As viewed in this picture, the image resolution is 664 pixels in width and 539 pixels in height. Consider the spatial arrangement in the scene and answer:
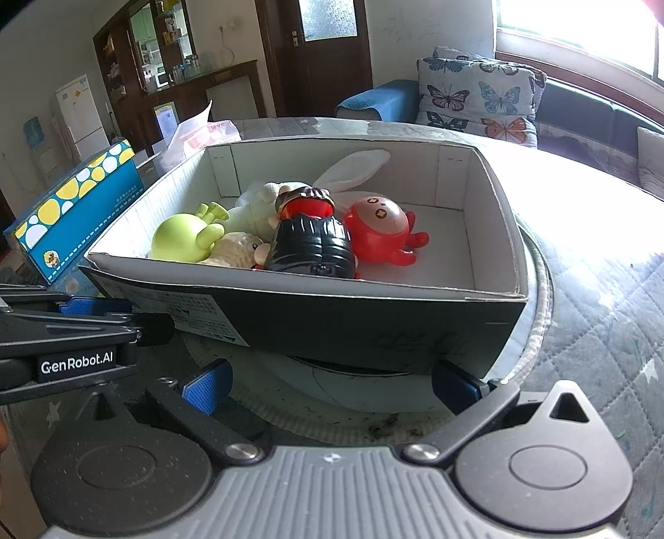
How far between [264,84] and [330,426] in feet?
8.58

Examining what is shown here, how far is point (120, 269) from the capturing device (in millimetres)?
159

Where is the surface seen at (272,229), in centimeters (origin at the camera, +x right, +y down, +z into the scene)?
(-4.5, -4.4, 22.7)

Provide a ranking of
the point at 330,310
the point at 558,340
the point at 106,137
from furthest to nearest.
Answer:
the point at 106,137 → the point at 558,340 → the point at 330,310

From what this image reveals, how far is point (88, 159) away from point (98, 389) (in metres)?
0.51

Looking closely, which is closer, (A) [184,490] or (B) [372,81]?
(A) [184,490]

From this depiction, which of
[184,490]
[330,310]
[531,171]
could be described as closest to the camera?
[184,490]

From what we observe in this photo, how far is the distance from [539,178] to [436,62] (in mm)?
1319

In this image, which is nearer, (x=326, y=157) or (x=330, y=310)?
(x=330, y=310)

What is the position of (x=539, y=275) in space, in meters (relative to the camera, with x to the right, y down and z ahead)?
(0.168, -0.010, 0.209)

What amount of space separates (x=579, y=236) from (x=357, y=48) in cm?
217.9

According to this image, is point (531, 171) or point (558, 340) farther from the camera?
point (531, 171)

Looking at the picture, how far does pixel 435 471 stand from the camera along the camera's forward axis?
49mm

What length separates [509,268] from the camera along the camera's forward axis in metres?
0.13

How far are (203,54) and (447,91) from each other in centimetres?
220.3

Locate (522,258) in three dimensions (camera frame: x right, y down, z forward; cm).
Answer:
(9.3, -1.4, 13.0)

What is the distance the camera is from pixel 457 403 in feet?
0.34

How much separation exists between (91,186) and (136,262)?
29.2 cm

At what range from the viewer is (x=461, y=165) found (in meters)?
0.25

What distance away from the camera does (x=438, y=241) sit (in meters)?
0.25

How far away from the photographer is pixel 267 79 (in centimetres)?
201.1

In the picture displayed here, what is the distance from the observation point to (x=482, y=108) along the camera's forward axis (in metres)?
1.14

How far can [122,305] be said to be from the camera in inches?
6.89
